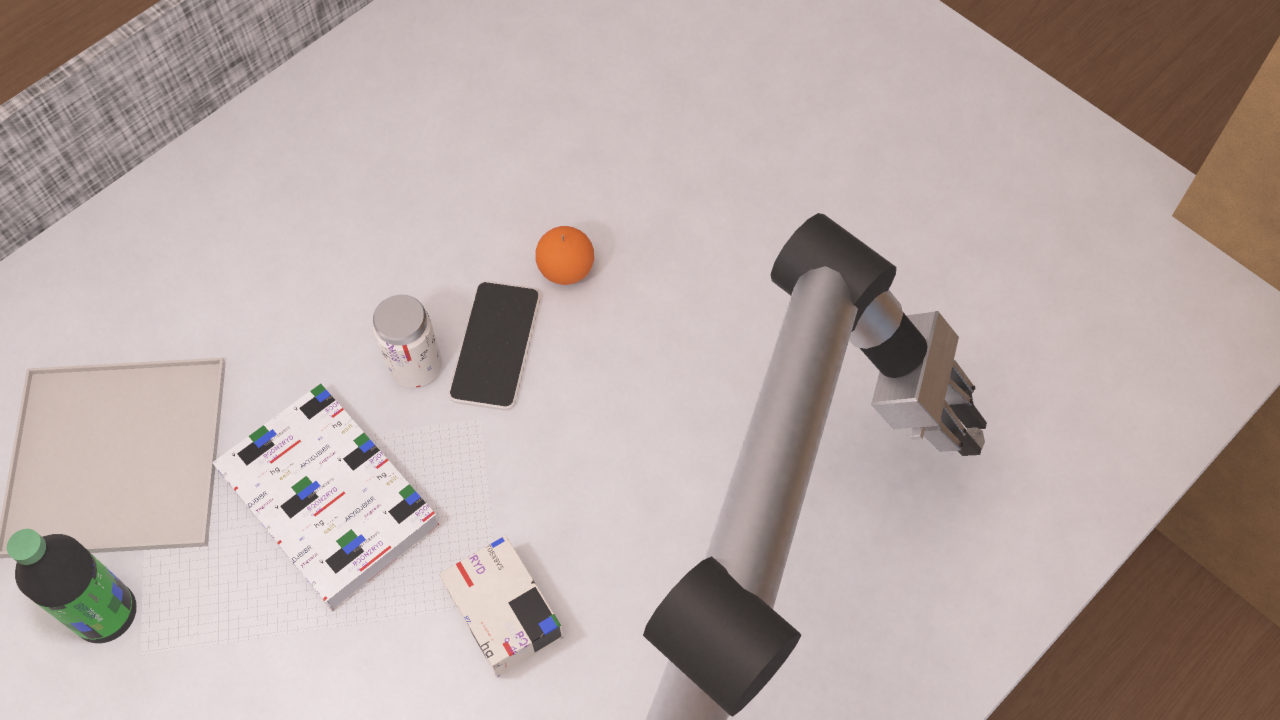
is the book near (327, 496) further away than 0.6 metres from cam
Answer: yep
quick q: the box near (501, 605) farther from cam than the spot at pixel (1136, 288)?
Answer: nope
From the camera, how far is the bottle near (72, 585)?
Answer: 1.26 metres
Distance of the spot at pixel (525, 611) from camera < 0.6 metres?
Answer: nope
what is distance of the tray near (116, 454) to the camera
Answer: 1.48 metres
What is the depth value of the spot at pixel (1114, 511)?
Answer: 1.44 metres
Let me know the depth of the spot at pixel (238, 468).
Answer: 1.43 metres
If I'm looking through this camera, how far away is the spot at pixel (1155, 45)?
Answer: 2.55 metres
